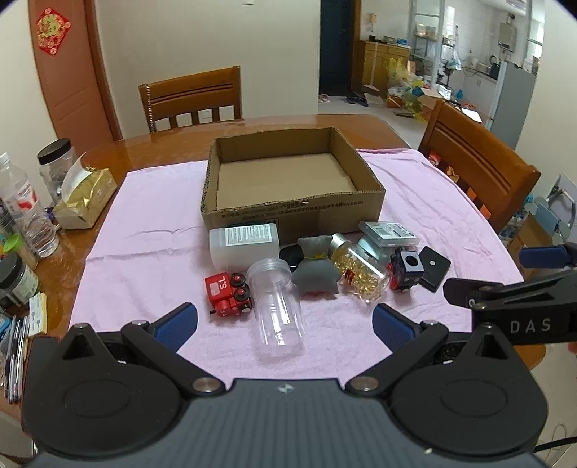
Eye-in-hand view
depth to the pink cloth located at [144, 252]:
38.1 centimeters.
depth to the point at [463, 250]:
37.3 centimeters.
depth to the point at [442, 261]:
35.3 centimeters.
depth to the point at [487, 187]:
48.5 centimeters.
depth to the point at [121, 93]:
170.3 centimeters.
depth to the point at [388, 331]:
11.6 centimeters.
